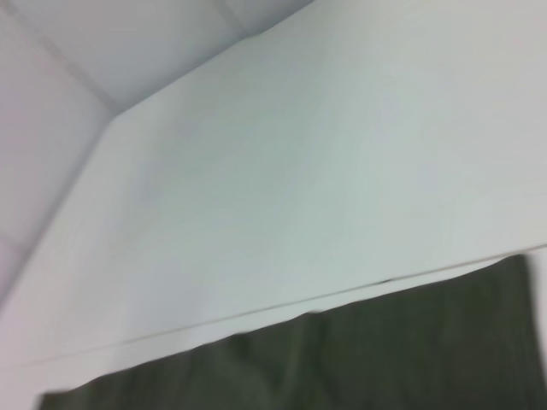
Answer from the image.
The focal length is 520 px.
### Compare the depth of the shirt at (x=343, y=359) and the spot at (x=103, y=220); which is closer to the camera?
the shirt at (x=343, y=359)

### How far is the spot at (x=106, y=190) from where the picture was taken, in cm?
~86.7cm

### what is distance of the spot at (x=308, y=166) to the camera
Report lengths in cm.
~55.6cm

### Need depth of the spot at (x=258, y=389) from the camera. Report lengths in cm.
~40.0cm

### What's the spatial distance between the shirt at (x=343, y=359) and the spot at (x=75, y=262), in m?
~0.514m

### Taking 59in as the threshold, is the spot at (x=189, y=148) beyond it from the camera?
no

